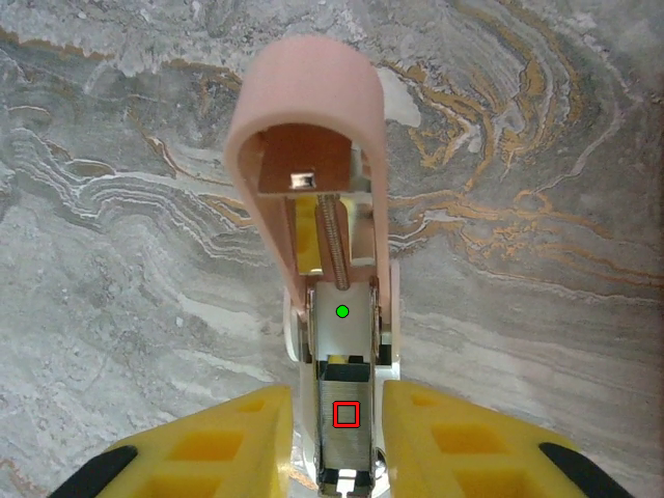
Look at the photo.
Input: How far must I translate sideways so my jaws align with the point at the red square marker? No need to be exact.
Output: 2 millimetres to the right
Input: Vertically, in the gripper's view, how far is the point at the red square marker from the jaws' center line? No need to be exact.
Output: 7 millimetres down
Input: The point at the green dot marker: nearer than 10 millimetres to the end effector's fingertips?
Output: no
